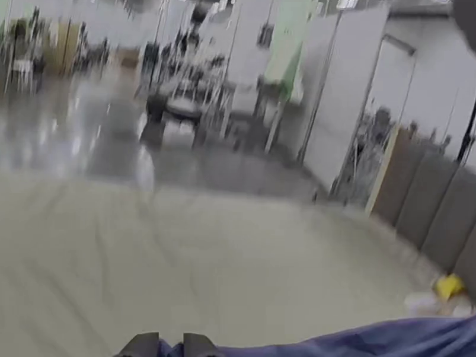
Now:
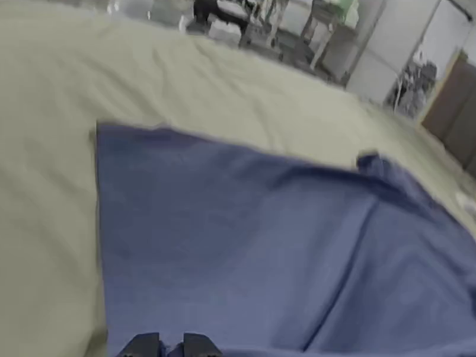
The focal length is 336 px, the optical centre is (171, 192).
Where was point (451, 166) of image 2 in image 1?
[404, 253]
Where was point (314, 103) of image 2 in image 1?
[254, 242]
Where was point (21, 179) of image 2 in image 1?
out of view
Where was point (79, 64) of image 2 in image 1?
[26, 271]
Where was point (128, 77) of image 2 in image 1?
[70, 280]
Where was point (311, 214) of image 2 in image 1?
out of view
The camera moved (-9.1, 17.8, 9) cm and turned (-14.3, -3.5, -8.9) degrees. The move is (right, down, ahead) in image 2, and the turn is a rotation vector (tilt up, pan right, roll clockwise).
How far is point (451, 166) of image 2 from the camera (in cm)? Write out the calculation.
In image 1: (404, 253)
Lens distortion: too large to triangulate
Depth by eye ≈ 84.5 cm
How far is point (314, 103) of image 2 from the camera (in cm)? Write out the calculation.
In image 1: (254, 242)
Lens distortion: too large to triangulate
Depth by eye ≈ 78.5 cm
